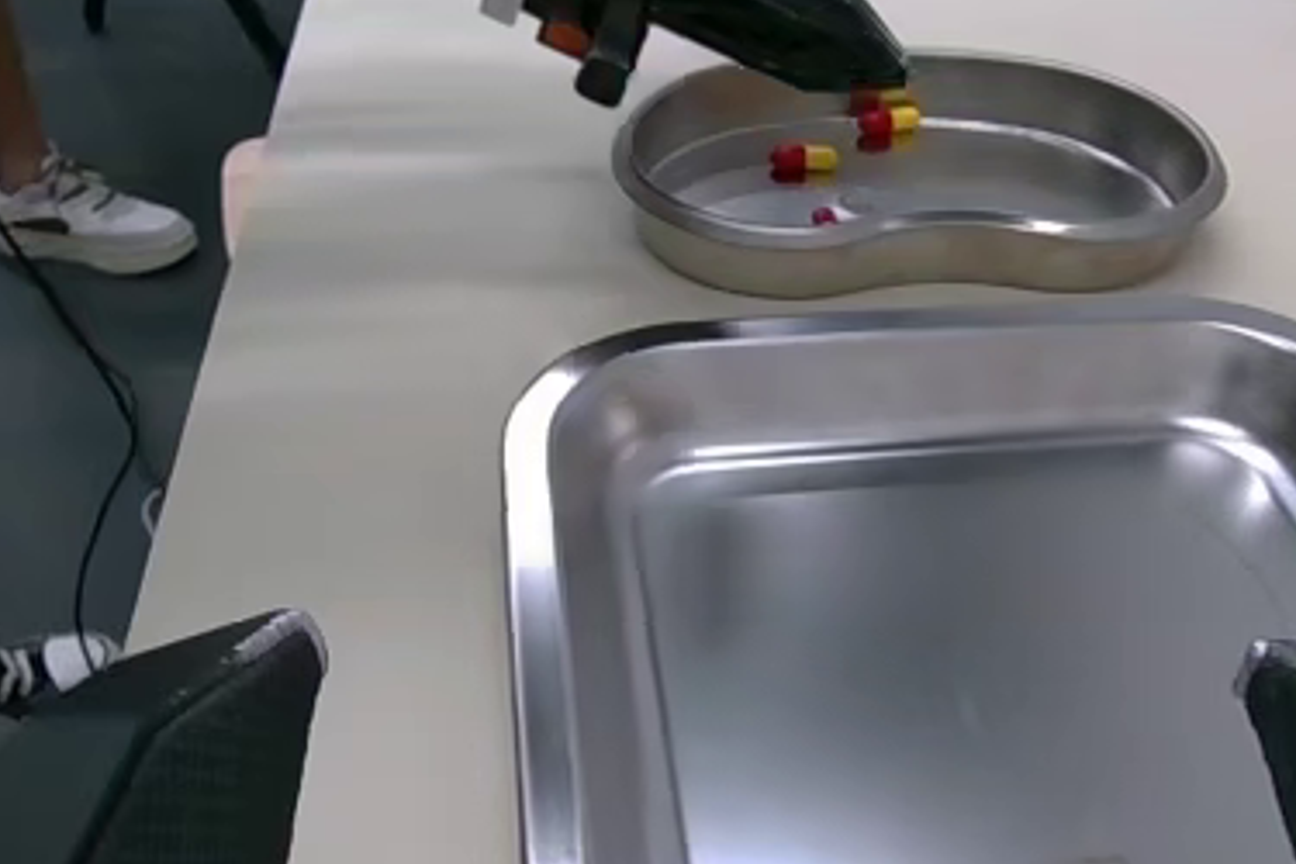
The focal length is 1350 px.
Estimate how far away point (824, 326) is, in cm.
32.3
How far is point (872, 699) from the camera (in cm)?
27.4
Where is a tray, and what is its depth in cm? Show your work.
Position in the image: (1048, 177)
Edges: (621, 184), (1222, 164)
Size in pixels = √((1222 - 621)² + (184 - 164)²) = 601 px
Real size ≈ 17.5 cm
Distance from the camera = focal length · real size / size in pixels = 1350 · 17.5 / 601 = 39.3 cm
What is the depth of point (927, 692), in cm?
27.5
